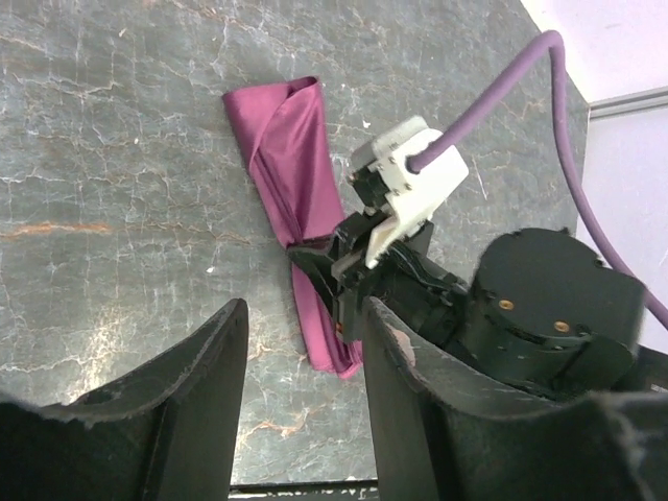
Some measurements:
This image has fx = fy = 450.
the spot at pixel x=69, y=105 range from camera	27.2 cm
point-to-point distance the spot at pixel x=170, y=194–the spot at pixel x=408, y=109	30.3 cm
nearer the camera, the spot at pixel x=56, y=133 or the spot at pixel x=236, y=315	the spot at pixel x=236, y=315
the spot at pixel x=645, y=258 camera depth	82.6 cm
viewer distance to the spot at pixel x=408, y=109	51.2 cm
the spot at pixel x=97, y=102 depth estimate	28.3 cm
